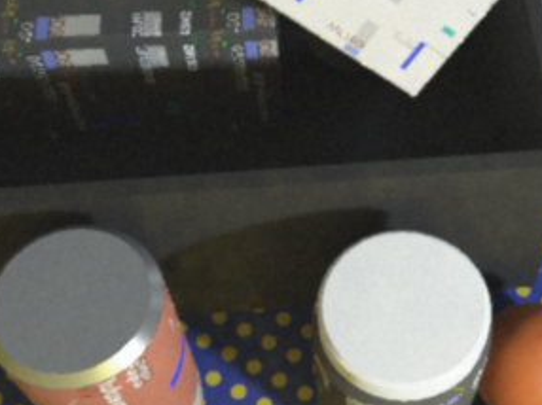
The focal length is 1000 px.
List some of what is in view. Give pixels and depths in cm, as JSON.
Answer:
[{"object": "ball", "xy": [537, 366], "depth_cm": 42.0}, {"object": "box", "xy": [78, 38], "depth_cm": 47.5}, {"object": "can", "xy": [95, 345], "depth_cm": 36.7}]

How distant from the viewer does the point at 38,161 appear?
0.549 meters

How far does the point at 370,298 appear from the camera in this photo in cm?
38.2

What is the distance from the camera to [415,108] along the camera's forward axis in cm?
55.1

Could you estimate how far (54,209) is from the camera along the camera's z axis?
0.404m

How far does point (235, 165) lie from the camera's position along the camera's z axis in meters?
0.540

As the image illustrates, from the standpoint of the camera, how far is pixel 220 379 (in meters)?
0.485

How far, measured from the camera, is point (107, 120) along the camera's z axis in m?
0.534

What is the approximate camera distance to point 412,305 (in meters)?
0.379

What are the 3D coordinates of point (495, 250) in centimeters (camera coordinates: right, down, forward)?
(10.5, 2.3, 45.8)

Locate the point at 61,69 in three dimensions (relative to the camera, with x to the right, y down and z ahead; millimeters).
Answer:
(-100, -64, 495)
